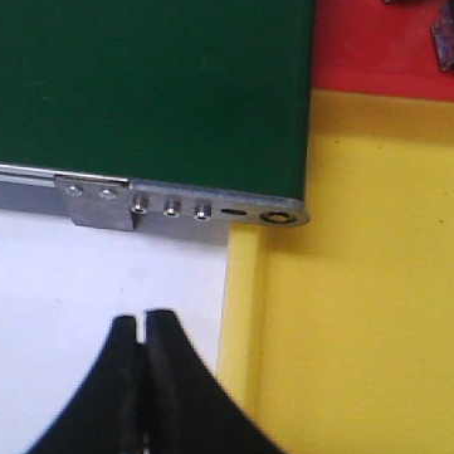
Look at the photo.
Q: How far is the fingertip position from the yellow tray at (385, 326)?
A: Roughly 23.1 cm
